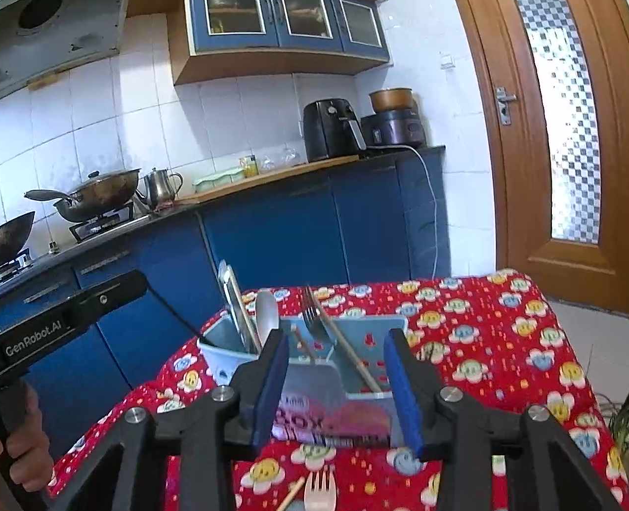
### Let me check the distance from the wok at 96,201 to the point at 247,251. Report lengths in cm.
Approximately 50.1 cm

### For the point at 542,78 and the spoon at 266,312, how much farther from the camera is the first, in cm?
Approximately 57.6 cm

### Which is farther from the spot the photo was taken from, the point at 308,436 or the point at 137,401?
The point at 137,401

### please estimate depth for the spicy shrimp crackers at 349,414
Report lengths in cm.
Can't see any spicy shrimp crackers

